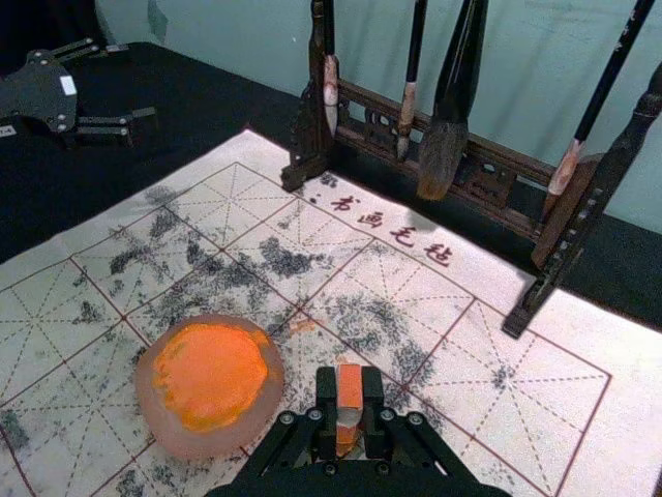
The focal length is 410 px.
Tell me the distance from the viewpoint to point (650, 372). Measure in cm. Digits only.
27
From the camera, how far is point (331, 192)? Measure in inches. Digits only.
17
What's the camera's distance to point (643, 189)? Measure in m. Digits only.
0.35
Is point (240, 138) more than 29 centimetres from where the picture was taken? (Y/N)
Y
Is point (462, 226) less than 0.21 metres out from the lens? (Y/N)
N
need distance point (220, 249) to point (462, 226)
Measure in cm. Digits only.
22
